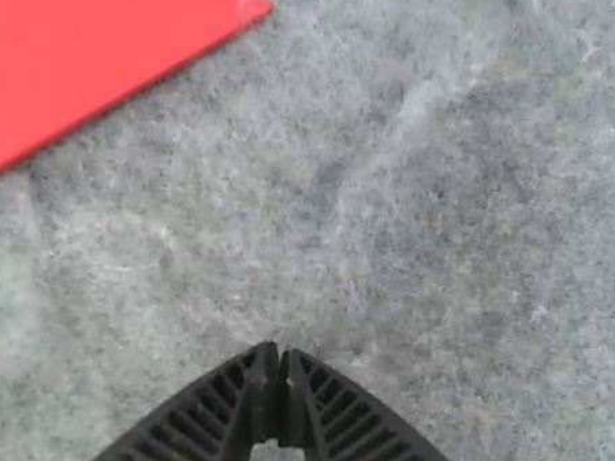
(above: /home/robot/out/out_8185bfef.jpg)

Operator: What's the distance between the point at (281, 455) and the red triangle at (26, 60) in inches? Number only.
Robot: 4.0
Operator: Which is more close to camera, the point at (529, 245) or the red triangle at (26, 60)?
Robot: red triangle at (26, 60)
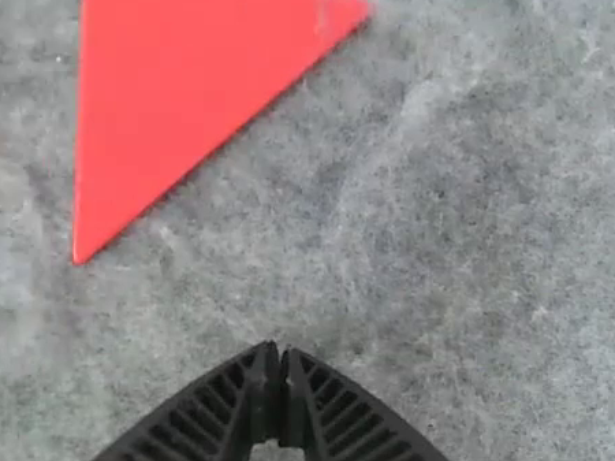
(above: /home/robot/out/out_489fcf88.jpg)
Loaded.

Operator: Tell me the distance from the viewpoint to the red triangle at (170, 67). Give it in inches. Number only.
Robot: 5.7
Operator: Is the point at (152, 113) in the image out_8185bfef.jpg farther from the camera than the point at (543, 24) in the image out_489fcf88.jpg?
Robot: nope
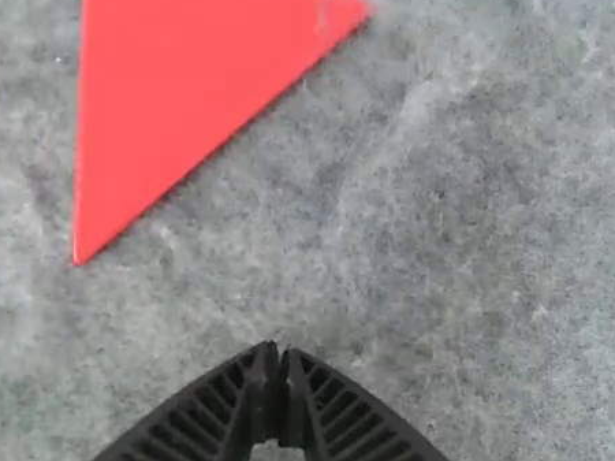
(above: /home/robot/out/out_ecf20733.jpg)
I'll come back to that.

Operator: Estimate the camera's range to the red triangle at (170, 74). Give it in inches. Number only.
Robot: 5.7
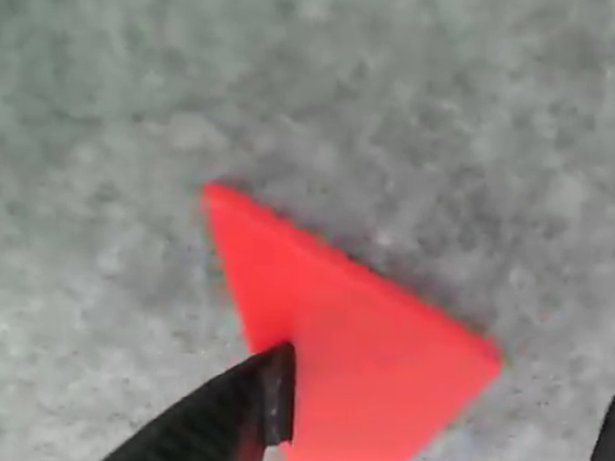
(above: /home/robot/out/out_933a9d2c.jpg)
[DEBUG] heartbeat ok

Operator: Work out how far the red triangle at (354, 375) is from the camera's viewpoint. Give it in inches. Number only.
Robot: 4.8
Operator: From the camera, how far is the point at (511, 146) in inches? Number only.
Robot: 4.4
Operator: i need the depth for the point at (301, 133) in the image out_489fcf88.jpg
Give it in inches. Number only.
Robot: 5.9
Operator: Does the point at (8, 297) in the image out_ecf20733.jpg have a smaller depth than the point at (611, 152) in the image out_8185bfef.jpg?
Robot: yep
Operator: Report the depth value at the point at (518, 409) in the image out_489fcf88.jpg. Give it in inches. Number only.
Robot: 5.9
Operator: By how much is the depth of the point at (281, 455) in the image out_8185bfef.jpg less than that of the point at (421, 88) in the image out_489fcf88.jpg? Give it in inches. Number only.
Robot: 0.9
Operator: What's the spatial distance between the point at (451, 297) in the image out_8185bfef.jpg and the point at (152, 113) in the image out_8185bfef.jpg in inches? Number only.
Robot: 3.3
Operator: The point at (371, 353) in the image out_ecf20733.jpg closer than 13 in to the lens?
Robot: yep
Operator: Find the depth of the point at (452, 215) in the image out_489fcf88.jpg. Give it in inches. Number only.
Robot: 6.1
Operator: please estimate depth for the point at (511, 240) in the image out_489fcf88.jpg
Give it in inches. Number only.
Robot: 6.1
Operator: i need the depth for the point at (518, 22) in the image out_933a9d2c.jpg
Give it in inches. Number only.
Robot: 4.0
